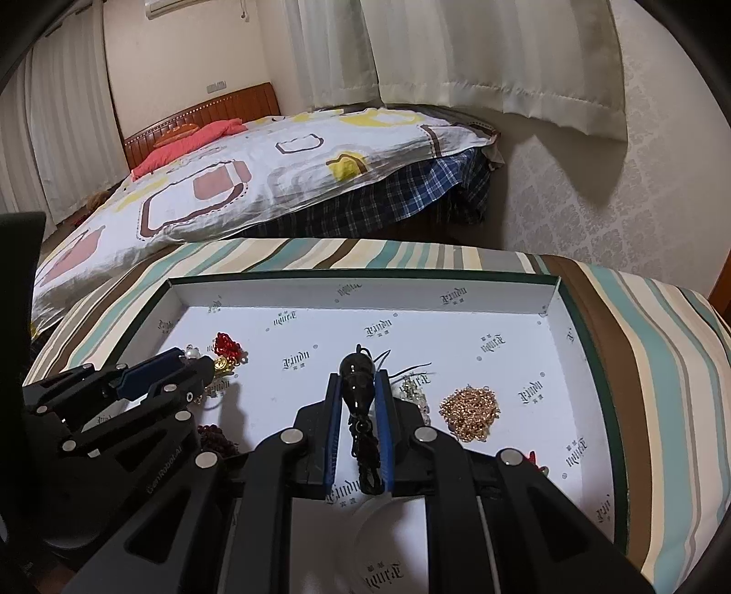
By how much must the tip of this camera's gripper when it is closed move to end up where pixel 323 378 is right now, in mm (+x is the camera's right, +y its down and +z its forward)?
(-21, 3, 39)

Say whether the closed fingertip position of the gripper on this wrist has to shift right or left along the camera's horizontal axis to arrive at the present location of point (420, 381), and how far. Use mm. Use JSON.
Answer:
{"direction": "right", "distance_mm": 36}

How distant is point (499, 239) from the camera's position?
82.8cm

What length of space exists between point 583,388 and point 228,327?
254mm

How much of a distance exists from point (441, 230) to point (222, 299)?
89.1 centimetres

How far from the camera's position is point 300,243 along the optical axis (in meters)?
0.336

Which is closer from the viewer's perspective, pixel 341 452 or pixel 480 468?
pixel 480 468

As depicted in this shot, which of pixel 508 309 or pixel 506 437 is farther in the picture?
pixel 508 309

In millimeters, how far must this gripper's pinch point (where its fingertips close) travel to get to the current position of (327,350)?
59

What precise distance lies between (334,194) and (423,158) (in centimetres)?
24.2

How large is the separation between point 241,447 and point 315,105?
4.998 ft

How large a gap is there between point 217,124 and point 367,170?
177.8 cm

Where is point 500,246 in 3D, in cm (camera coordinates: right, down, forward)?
(48.7, -22.5, 83.7)

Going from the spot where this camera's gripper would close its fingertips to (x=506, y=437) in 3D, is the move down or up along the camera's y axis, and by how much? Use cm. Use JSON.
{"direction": "down", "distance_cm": 3.0}

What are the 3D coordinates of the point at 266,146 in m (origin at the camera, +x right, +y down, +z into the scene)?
(-0.231, -0.430, 0.601)

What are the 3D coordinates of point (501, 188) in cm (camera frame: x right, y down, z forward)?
(44.2, -37.9, 70.6)

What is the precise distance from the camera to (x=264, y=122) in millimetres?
1702

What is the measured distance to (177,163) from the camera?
38.00 inches

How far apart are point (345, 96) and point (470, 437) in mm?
1226

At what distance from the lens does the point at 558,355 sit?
148 mm

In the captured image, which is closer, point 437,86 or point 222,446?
point 222,446

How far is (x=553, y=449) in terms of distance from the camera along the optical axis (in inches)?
4.33

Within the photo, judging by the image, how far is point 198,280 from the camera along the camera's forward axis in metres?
0.218

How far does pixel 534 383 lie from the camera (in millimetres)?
141

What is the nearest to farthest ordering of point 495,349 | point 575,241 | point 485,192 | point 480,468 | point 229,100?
point 480,468 → point 495,349 → point 575,241 → point 485,192 → point 229,100

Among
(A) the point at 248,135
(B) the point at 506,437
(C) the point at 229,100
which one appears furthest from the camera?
(C) the point at 229,100

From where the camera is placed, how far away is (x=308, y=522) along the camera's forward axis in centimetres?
10.7
